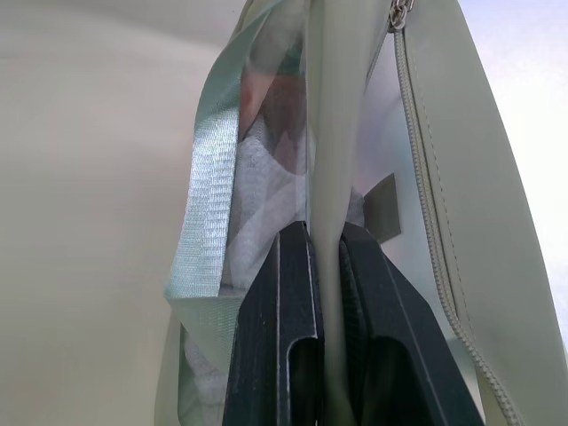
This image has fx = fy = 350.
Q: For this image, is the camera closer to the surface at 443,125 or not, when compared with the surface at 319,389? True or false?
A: False
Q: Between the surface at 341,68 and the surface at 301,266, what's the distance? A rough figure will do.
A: 5 cm
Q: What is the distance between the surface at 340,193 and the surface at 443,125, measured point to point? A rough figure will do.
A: 4 cm
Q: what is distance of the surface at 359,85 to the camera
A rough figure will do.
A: 9 cm
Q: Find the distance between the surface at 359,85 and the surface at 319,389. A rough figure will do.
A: 7 cm
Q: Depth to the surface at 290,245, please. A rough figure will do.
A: 7 cm
